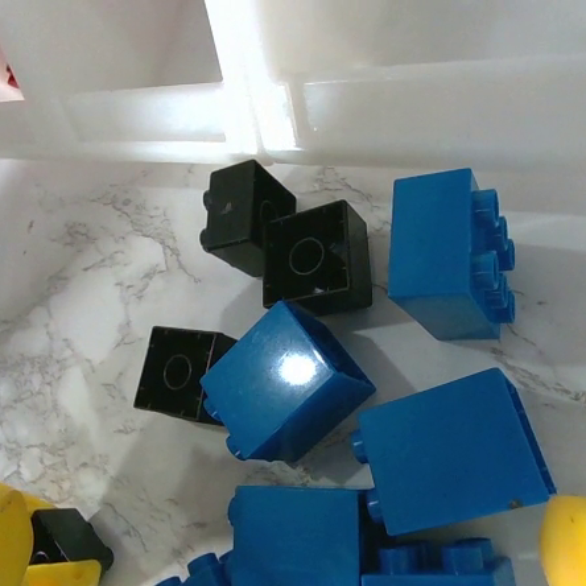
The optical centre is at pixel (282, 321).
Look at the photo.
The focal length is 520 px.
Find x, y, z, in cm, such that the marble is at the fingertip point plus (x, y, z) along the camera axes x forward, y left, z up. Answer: (19.8, 14.7, 5.9)
